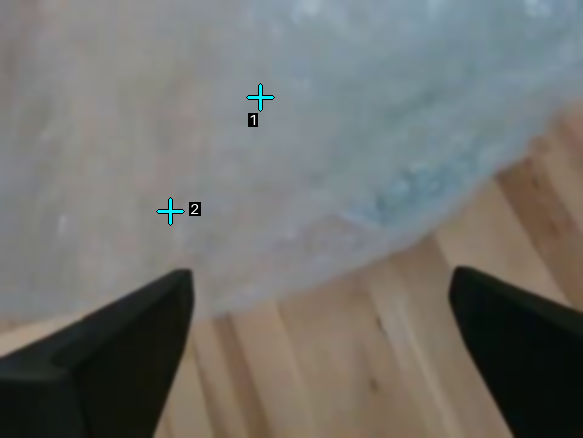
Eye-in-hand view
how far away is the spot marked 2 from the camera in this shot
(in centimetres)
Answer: roughly 20.7 centimeters
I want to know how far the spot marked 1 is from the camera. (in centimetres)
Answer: roughly 23.4 centimeters
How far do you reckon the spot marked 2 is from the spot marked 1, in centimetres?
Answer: roughly 8.6 centimeters
